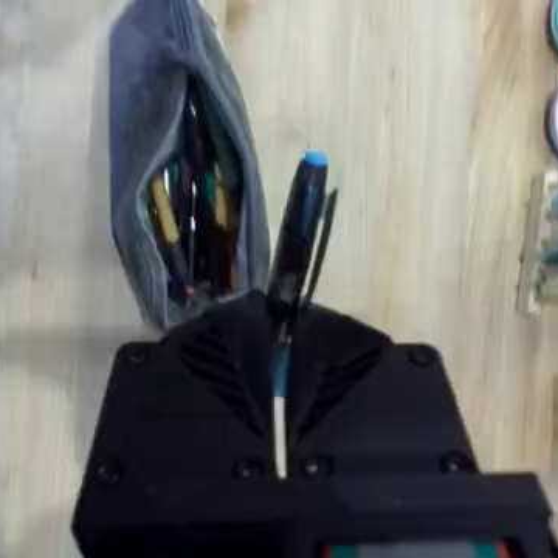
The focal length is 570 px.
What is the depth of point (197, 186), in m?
0.394
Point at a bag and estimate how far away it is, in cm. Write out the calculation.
Position in the image: (186, 200)
Edge pixels: (111, 172), (253, 145)
Apparent size = sqrt((253 - 111)**2 + (172 - 145)**2) = 145 px
Real size ~ 9.7 cm
Depth = focal length * real size / apparent size = 570 * 9.7 / 145 = 38.1 cm
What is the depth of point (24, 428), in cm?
39.0
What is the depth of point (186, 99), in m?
0.342
